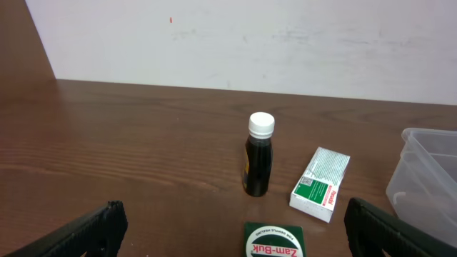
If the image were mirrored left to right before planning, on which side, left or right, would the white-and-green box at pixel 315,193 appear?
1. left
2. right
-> 1. left
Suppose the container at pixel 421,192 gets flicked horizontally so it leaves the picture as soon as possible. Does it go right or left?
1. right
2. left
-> 1. right
